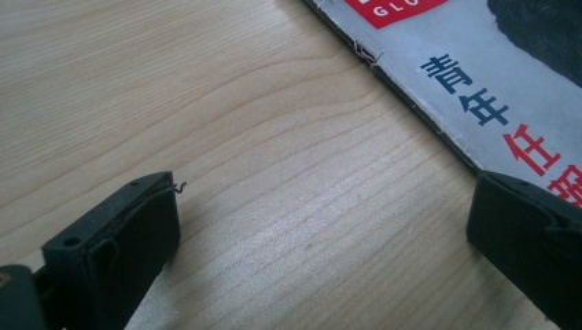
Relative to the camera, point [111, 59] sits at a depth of 5.1 in.
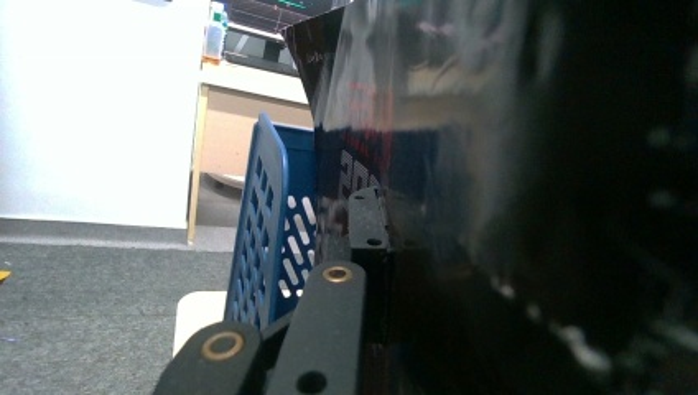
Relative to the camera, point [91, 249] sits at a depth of 51.3 in.
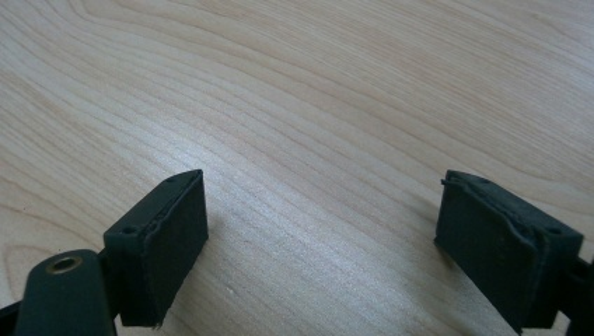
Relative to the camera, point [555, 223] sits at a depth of 2.4 in.
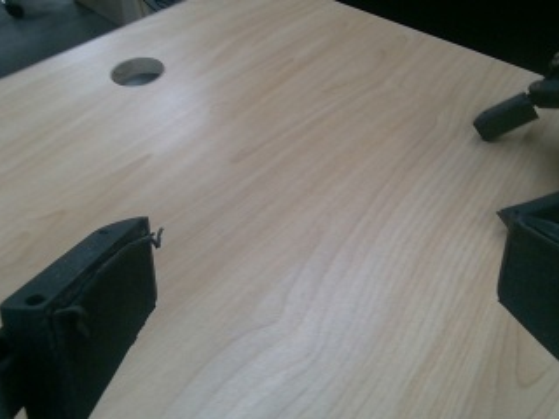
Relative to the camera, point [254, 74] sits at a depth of 14.1 in.
